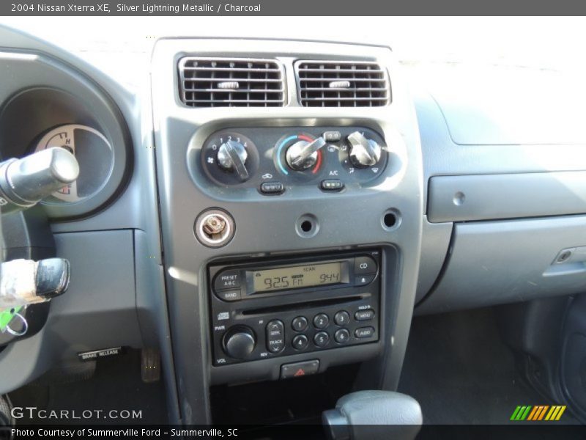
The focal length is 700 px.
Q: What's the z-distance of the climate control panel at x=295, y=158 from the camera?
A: 67.7 cm.
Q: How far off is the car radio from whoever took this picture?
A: 73.3 cm.
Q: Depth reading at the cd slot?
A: 73.6 cm.
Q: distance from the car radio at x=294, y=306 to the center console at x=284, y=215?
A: 11.0 cm.
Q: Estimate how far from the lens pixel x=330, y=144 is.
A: 70.9 cm.
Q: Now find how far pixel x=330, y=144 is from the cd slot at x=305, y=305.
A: 17.0 cm.
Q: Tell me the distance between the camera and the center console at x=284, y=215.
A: 67.7 cm.
